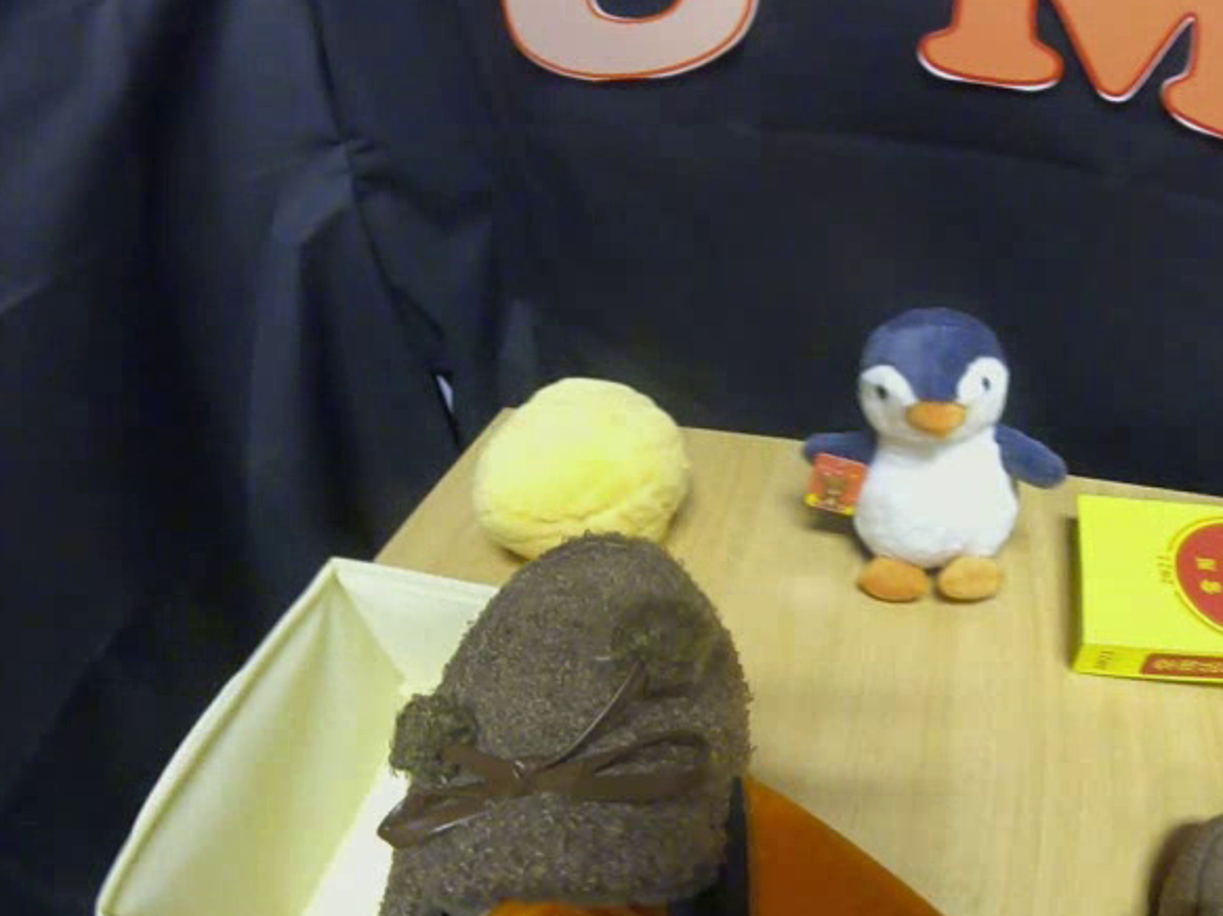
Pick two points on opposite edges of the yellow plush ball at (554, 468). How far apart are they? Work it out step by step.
Physical span ≈ 16.0 cm
Edges: (473, 481), (685, 449)
Span in pixels = √((685 − 473)² + (481 − 449)²) = 214 px
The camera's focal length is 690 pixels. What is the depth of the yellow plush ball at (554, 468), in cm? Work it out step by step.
Distance from the camera = focal length × physical span ÷ span in pixels = 690 × 16.0 ÷ 214 = 51.6 cm
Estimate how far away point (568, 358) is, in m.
0.87
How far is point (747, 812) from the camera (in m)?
0.12
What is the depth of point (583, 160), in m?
0.65
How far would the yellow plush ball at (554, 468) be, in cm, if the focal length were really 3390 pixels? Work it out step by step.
Distance from the camera = focal length × physical span ÷ span in pixels = 3390 × 16.0 ÷ 214 = 253.5 cm
